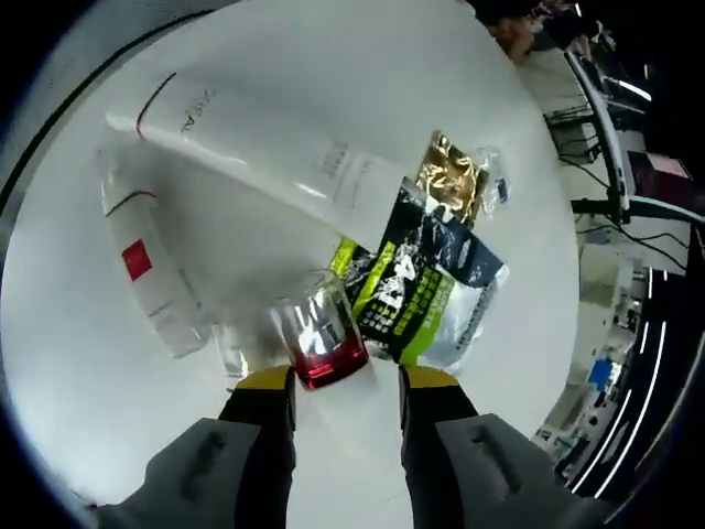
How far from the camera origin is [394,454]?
185 millimetres

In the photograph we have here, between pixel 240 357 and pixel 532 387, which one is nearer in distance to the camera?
pixel 240 357

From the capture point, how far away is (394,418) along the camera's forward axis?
17.3 centimetres

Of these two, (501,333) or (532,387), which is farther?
(532,387)

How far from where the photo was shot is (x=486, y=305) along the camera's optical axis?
0.190 m

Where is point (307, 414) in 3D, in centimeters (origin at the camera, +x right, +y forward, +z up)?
(-3.0, 14.4, -10.9)

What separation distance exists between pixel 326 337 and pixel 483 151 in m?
0.208

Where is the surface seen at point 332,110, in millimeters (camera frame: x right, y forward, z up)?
(-11, 125, 99)

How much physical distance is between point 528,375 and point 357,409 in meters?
0.327

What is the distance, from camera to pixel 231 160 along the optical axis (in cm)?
9.3

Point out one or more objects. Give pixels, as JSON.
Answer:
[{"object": "small clear bottle", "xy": [314, 331]}]

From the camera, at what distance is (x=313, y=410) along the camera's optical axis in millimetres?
145

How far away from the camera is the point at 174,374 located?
10.9 centimetres

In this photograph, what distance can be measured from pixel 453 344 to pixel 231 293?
6.92 inches

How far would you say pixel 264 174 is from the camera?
0.102m

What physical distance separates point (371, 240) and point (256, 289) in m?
0.072

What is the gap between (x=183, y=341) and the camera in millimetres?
89

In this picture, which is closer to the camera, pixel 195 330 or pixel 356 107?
pixel 195 330
